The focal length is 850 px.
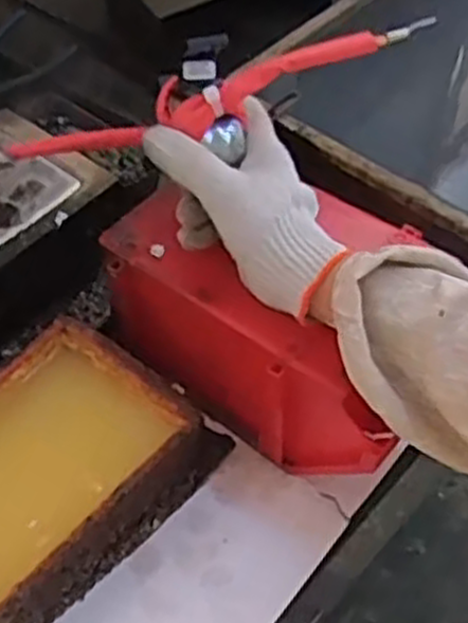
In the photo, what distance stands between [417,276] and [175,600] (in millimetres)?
254

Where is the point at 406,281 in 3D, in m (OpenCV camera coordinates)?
(0.092, -0.016, 0.457)

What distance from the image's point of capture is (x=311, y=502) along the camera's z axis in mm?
567

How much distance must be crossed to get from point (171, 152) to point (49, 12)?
60.2cm

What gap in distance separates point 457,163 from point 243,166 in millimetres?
1040

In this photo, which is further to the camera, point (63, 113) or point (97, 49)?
point (97, 49)

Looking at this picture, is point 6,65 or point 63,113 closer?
point 63,113

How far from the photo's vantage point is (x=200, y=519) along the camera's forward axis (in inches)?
22.07

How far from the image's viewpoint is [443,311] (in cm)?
43.8

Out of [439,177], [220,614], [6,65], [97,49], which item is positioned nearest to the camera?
[220,614]

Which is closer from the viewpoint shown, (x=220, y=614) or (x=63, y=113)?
(x=220, y=614)

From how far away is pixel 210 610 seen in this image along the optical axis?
0.531 m

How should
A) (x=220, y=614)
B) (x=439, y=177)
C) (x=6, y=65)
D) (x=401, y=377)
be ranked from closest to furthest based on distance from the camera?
(x=401, y=377) < (x=220, y=614) < (x=6, y=65) < (x=439, y=177)

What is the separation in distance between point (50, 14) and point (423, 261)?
69.9cm

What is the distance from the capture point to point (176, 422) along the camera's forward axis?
542 mm

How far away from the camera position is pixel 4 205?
2.095 ft

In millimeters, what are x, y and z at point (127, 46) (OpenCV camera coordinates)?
(-119, -296, 940)

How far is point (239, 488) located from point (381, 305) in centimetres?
18.5

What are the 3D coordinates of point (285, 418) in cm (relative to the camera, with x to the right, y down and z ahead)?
(3.2, 6.8, 53.5)

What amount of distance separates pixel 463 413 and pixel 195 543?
0.673 ft

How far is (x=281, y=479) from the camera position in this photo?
1.892 ft

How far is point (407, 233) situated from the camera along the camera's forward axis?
0.564 m

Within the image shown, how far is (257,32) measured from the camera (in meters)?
0.974
